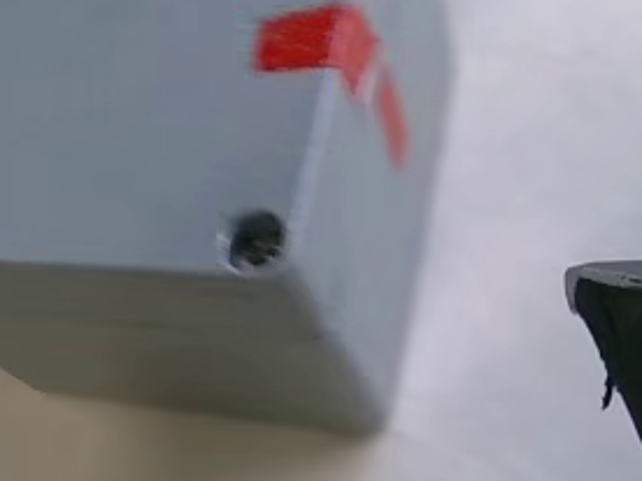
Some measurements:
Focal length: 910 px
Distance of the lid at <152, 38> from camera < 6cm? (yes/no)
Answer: No
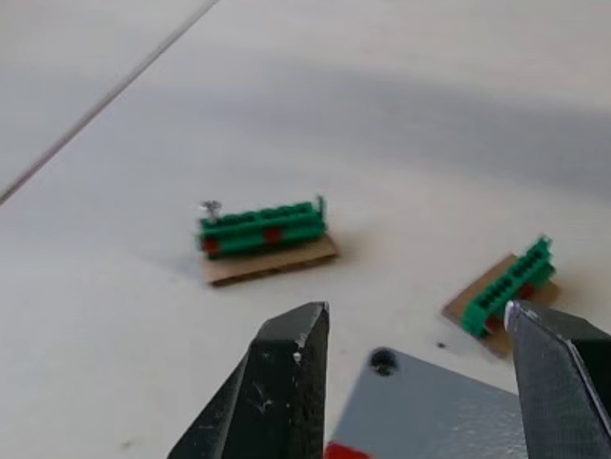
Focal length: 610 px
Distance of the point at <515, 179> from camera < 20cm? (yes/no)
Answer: No
